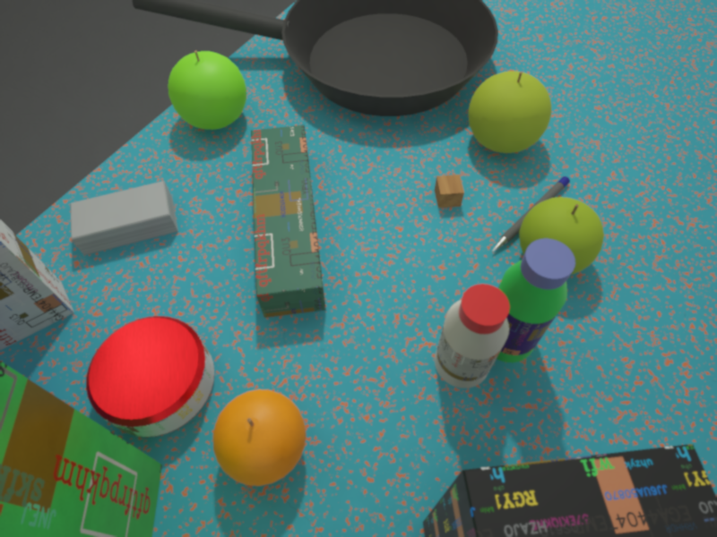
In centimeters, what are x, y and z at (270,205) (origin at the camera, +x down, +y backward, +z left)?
(-5.5, -44.4, 7.6)

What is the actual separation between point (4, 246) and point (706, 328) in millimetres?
533

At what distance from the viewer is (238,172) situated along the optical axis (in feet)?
1.697

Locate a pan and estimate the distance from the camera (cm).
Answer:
(368, 46), 62.1 cm

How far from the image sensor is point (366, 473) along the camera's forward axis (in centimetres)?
36.1

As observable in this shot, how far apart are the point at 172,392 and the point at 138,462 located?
5.0 cm

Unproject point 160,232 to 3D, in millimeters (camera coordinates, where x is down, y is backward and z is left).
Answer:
(-33, -470, 181)

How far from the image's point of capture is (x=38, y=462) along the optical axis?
0.736ft

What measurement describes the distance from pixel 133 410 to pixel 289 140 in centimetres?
27.2

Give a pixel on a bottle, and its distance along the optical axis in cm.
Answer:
(534, 295), 32.8 cm

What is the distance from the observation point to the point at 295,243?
0.421 metres

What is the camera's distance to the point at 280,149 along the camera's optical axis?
48.0 cm

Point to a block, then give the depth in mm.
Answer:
(123, 217), 454 mm

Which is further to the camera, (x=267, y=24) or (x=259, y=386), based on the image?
(x=267, y=24)

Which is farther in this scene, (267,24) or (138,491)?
(267,24)

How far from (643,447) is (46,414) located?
37.6 centimetres

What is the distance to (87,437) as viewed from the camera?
0.872ft

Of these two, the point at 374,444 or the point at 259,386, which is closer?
the point at 374,444

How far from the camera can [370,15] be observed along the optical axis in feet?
2.149

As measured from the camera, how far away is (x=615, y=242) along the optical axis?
464 mm
